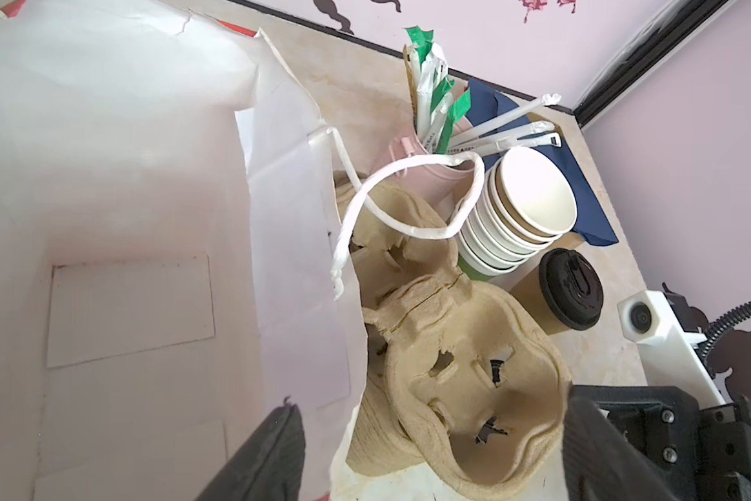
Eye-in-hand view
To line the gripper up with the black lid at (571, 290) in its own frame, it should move 16.2cm to the right and 22.9cm down.
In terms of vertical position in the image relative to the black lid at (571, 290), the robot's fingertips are further down.
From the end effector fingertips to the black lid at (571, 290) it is 42.7cm.
